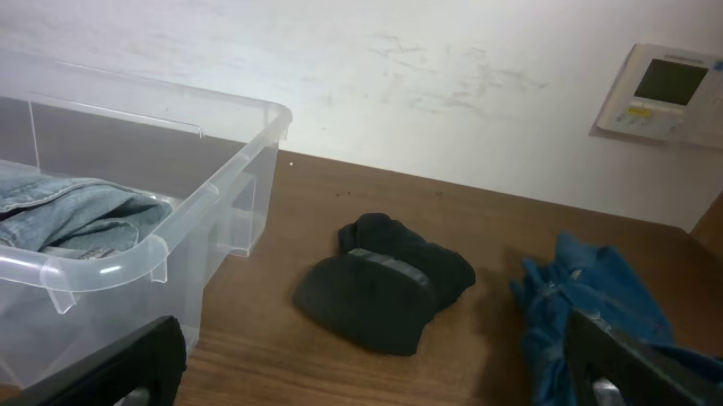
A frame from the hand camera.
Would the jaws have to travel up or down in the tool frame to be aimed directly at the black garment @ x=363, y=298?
Down.
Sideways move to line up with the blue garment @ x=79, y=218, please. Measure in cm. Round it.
Left: 26 cm.
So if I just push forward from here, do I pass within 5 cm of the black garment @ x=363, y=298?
No.
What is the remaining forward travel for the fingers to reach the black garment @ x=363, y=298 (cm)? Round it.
17 cm.
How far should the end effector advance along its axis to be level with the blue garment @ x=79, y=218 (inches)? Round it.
9 in.
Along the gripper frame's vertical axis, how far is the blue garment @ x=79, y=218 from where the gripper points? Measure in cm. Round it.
Down: 8 cm.
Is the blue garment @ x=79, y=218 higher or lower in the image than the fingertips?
Higher.
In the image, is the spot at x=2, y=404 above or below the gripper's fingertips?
Below.
